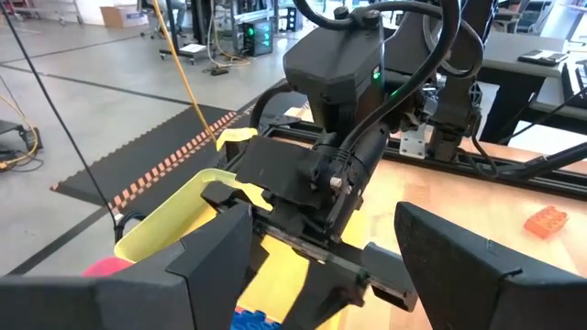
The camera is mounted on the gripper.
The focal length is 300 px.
Counting pixel columns from the left edge, does the yellow tray at pixel (184, 212) come before the middle column? -> yes
If the robot turns its camera a little to the right, does the orange block at pixel (547, 221) move toward the middle of the view? -> yes
